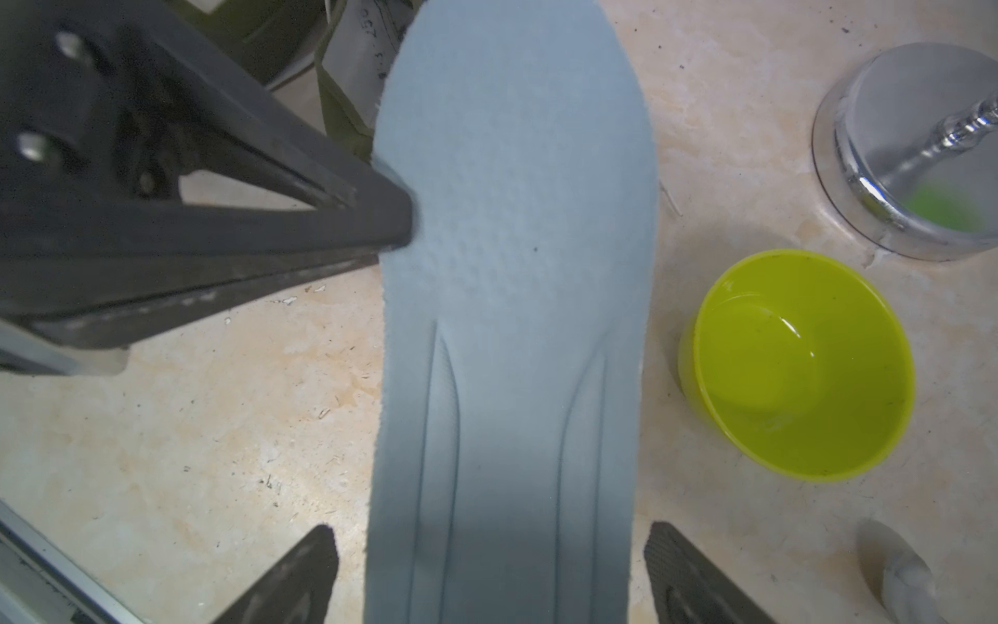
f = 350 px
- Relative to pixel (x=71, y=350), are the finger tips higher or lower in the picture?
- Lower
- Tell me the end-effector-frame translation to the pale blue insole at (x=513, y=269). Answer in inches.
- Right: 0.2 inches, up: 2.4 inches, forward: 1.0 inches
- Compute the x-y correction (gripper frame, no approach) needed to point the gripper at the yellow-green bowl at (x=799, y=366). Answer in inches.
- Right: 7.4 inches, down: 1.1 inches
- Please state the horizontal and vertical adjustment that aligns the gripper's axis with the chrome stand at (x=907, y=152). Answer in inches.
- Right: 10.5 inches, up: 3.3 inches
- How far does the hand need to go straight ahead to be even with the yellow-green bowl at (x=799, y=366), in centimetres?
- Around 12.5 centimetres
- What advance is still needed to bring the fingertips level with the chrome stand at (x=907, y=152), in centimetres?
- Around 19.1 centimetres
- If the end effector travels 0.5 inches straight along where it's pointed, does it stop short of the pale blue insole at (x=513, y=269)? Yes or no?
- Yes
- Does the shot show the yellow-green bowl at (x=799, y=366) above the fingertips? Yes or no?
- Yes
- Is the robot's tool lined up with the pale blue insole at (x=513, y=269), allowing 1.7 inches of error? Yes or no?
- No
